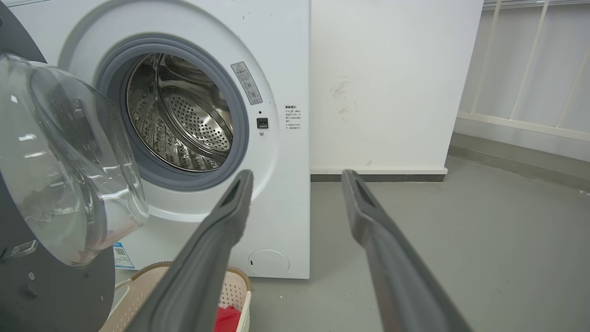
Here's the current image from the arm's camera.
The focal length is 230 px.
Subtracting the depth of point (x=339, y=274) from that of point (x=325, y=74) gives 27 cm.
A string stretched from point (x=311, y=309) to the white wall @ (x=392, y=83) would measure 90 cm.
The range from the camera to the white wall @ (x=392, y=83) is 96 cm.
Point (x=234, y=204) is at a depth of 9 cm.
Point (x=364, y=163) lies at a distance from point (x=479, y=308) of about 69 cm.
